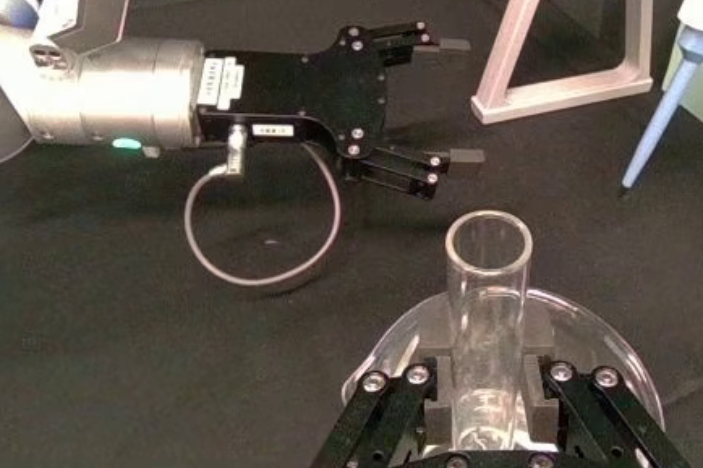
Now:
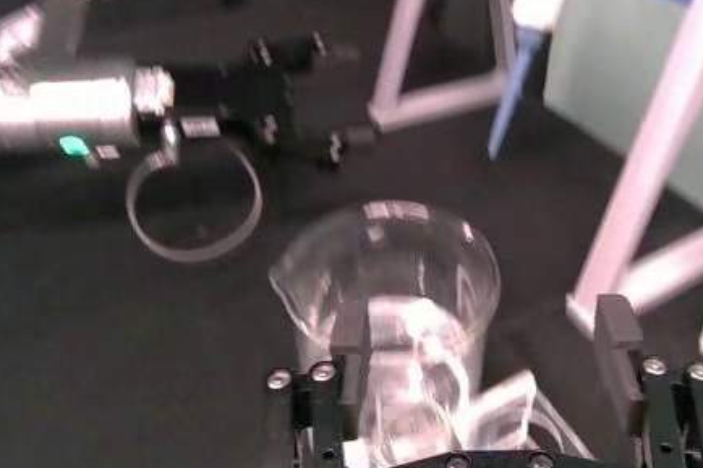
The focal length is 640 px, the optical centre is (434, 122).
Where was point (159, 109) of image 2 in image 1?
[225, 108]
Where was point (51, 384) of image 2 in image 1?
[84, 424]
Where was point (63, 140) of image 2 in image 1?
[114, 140]
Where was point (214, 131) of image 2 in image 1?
[289, 135]
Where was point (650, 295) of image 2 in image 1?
out of view
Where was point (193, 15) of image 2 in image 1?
out of view
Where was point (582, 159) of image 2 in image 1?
out of view
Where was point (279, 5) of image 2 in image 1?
out of view
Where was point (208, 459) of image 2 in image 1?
out of view
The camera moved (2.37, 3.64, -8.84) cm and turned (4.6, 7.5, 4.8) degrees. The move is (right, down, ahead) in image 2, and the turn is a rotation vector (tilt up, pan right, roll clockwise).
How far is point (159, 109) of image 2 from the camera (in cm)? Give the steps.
Same point in image 1: (225, 108)
Lens distortion: small
Without the rotation = (225, 108) rotated by (-4.6, -7.5, -4.8) degrees = (129, 182)
Disparity in y = 182 - 109 = 73 px
Pixels from centre = 182 - 122 = 60 px
Depth = (focal length × move down - pixels from centre × move ahead) / disparity = (640 × 3.64 - 60 × (-8.84)) / 73 = (2329.6 - (-530.4)) / 73 = 2860 / 73 = 39.2 cm
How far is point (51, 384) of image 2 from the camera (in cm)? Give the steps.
Same point in image 1: (84, 424)
Lens distortion: small
Without the rotation = (84, 424) rotated by (-4.6, -7.5, -4.8) degrees = (-21, 556)
Disparity in y = 556 - 384 = 172 px
Pixels from centre = 556 - 122 = 434 px
Depth = (focal length × move down - pixels from centre × move ahead) / disparity = (640 × 3.64 - 434 × (-8.84)) / 172 = (2329.6 - (-3836.56)) / 172 = 6166.16 / 172 = 35.8 cm
